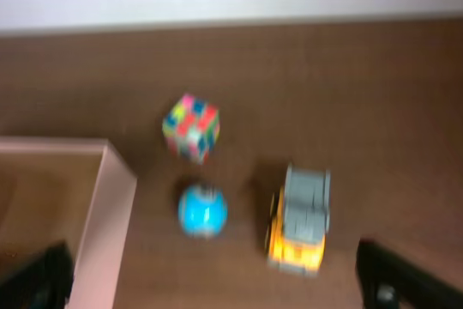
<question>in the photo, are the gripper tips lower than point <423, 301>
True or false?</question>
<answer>False.</answer>
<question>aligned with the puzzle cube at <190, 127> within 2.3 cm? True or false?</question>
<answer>False</answer>
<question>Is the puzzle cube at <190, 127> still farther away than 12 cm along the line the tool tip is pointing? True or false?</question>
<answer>True</answer>
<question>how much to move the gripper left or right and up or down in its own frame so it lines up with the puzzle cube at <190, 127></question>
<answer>Shift 2.2 cm left and 4.6 cm down.</answer>
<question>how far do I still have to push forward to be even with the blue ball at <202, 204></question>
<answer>Still 18.7 cm.</answer>
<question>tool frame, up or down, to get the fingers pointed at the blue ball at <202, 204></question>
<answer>The gripper should go down.</answer>
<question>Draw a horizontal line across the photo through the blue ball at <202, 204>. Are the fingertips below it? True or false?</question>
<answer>True.</answer>
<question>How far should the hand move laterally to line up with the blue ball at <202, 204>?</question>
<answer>0.6 cm left, approximately.</answer>
